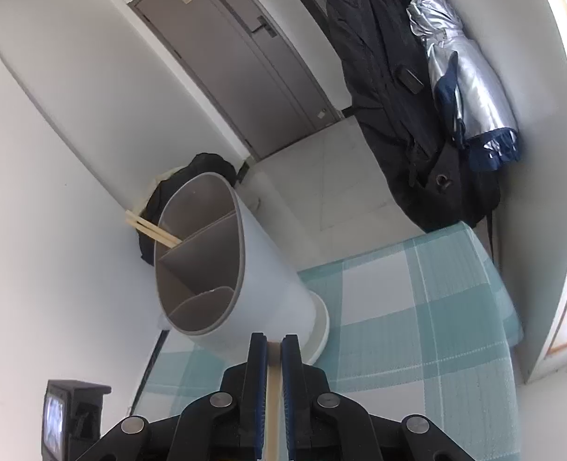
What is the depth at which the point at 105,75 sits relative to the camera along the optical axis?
138.4 cm

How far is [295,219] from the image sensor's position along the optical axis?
139.6 cm

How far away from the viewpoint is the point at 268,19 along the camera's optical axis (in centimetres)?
180.9

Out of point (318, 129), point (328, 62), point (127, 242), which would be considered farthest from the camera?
point (318, 129)

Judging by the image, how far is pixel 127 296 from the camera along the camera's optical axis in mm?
1081

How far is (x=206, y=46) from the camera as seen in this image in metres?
1.988

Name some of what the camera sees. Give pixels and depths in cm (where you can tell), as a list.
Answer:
- chopstick (270,457)
- holder (219,280)
- silver umbrella (463,79): 21.9 cm

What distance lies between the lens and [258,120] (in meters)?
2.389

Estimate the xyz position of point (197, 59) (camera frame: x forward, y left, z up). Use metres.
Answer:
(2.063, 0.701, 1.482)

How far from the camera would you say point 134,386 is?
3.025 ft

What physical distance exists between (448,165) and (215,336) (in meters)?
0.322

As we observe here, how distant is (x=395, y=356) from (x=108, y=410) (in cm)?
109.8

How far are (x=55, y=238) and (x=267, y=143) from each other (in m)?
1.968

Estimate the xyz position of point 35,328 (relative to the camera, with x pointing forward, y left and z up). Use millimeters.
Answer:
(686, 875, -309)

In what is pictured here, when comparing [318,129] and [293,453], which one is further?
[318,129]

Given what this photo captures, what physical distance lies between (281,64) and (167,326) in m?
2.044

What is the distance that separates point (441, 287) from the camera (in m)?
0.227

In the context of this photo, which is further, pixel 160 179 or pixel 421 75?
pixel 160 179
